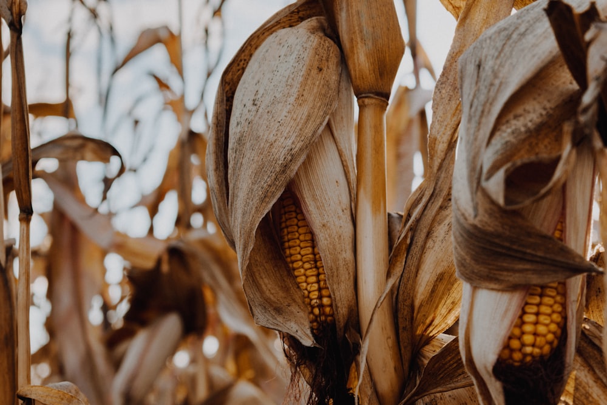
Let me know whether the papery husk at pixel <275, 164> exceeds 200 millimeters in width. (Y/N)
N

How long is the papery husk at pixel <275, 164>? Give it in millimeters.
~205 millimeters

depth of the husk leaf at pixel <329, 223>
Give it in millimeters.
~710 millimeters

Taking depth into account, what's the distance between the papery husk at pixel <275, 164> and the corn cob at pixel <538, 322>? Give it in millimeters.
~203 millimeters

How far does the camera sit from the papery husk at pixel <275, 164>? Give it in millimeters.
~692 millimeters

